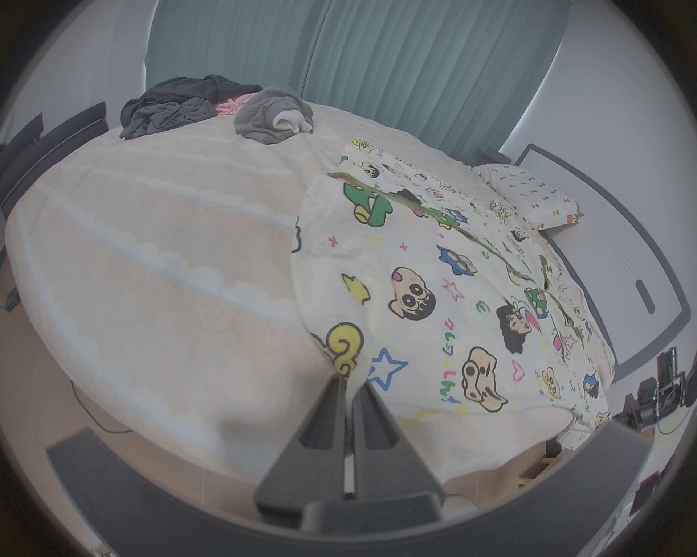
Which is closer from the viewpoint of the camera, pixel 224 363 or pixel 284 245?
pixel 224 363

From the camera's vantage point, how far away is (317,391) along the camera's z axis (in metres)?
0.083

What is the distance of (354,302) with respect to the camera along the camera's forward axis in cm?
10.3

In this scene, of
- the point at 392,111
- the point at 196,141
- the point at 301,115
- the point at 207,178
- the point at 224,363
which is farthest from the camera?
the point at 392,111

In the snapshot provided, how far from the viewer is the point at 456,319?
4.88 inches

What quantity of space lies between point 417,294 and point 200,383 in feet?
0.448

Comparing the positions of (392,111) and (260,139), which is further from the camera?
(392,111)

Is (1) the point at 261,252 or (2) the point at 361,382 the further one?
(1) the point at 261,252

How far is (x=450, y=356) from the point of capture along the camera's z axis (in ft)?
0.350

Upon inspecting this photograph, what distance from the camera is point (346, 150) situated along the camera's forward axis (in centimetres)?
27.4

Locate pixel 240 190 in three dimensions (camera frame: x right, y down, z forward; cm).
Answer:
(-10.1, -8.4, 15.5)

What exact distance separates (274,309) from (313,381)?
44 mm

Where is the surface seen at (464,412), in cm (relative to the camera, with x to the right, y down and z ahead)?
(7.6, 8.6, 9.3)

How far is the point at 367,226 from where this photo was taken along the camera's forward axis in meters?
0.143

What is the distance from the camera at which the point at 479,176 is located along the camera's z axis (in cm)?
96.5

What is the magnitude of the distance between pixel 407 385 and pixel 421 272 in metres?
0.083

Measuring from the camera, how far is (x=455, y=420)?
90 mm

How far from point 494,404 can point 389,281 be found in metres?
0.125

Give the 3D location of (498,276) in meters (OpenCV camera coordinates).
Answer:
(0.183, -0.002, 0.191)

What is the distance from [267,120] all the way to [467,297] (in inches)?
15.15

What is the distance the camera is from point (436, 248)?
0.546 feet

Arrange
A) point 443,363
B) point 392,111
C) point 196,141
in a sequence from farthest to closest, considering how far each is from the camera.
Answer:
1. point 392,111
2. point 196,141
3. point 443,363
